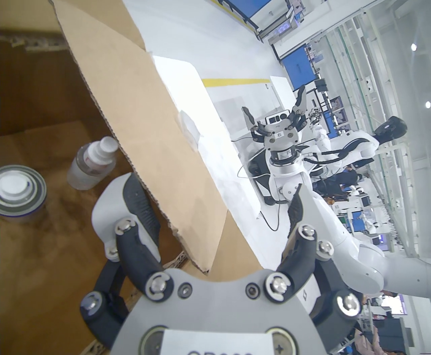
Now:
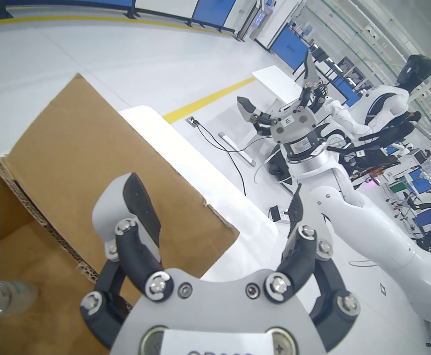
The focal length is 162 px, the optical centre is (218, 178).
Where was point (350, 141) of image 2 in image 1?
[321, 165]
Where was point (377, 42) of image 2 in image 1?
[369, 94]
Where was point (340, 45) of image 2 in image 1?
[339, 84]
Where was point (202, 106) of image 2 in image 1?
[209, 86]
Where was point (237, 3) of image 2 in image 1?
[270, 4]
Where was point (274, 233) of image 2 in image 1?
[258, 208]
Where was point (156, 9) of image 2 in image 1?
out of view
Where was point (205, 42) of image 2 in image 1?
[229, 26]
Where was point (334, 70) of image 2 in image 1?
[326, 104]
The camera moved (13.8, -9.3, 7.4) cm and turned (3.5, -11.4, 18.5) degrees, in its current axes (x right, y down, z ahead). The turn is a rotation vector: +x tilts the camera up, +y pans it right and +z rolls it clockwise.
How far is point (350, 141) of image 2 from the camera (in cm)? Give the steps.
Same point in image 1: (321, 165)
Lens distortion: too large to triangulate
Depth ≈ 135.2 cm
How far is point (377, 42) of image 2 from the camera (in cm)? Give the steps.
Same point in image 1: (369, 94)
Lens distortion: too large to triangulate
Depth ≈ 397.0 cm
